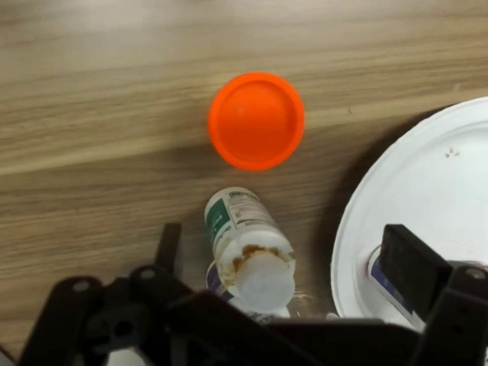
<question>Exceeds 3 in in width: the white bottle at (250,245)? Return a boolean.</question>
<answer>false</answer>
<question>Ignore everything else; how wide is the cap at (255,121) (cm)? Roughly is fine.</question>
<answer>Close to 5 cm.</answer>
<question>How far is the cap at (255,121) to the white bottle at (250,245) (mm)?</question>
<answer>Approximately 65 mm.</answer>
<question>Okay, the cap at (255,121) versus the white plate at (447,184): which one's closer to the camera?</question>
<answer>It's the cap.</answer>
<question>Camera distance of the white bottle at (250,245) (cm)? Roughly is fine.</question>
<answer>19 cm or so.</answer>
